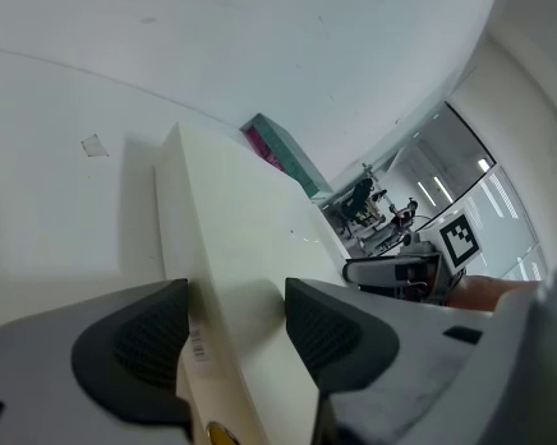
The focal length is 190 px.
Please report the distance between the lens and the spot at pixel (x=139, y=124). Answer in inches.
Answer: 6.9 inches.
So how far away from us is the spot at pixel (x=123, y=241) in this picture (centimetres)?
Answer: 11.0 centimetres.
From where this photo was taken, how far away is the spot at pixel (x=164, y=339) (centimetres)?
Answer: 7.1 centimetres.
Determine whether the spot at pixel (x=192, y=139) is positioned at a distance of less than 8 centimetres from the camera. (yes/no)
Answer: No.
